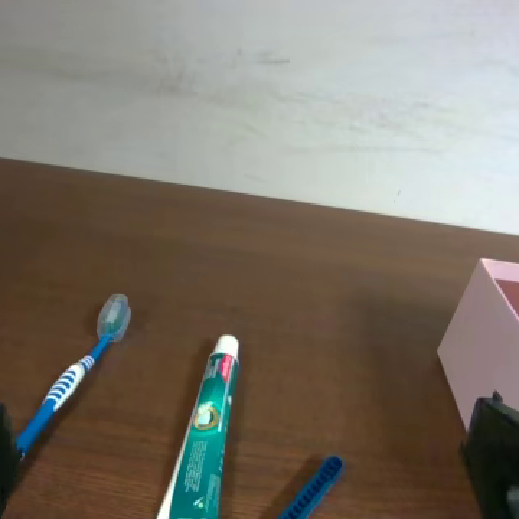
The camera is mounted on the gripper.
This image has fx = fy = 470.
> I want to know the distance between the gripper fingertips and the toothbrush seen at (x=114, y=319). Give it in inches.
10.7 inches
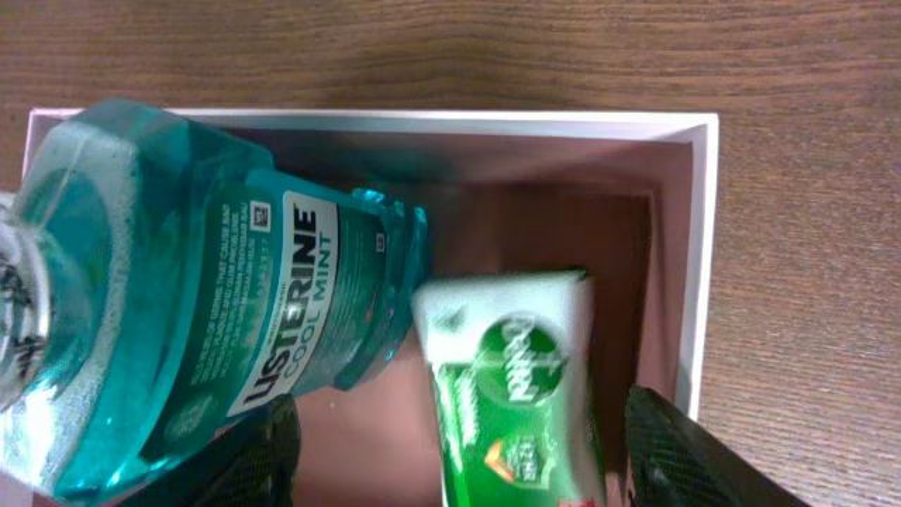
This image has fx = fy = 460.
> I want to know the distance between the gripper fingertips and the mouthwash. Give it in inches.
2.1 inches
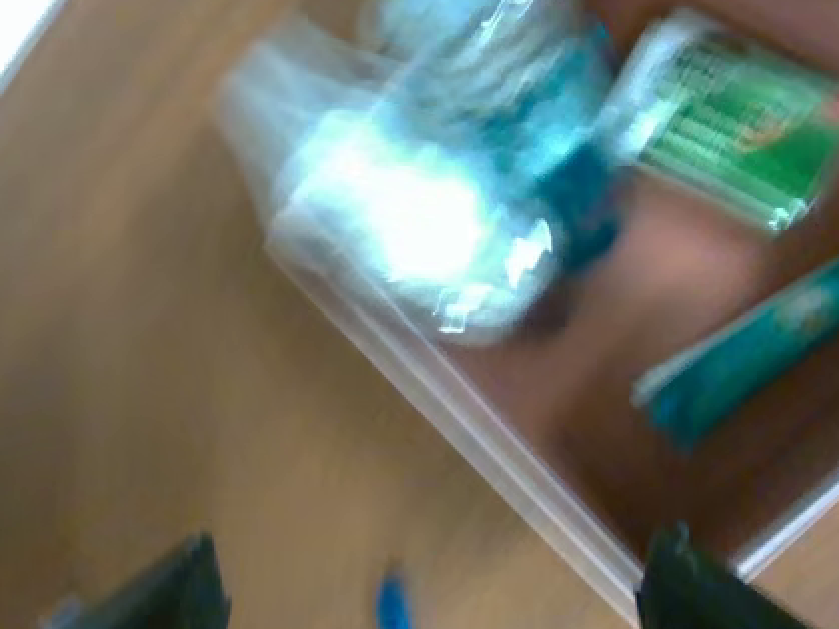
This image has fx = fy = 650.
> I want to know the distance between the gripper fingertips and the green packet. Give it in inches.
9.0 inches
